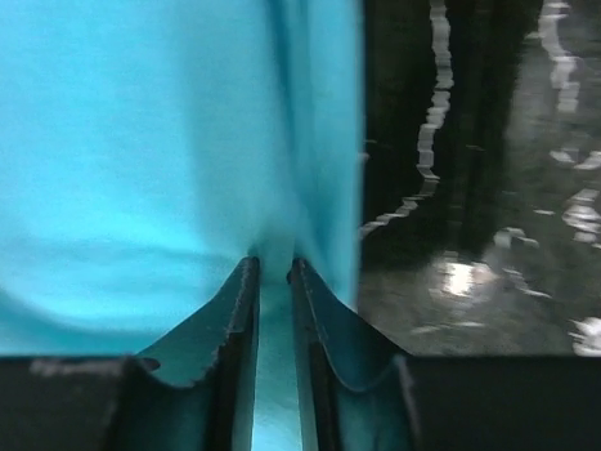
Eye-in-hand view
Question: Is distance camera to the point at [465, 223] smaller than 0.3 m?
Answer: Yes

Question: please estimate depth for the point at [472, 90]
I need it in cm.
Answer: 12.5

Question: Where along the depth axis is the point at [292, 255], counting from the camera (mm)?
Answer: 148

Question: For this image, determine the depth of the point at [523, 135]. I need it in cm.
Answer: 12.6

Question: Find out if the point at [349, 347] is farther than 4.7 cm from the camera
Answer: Yes

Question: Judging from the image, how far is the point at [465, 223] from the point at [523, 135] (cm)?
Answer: 2.8

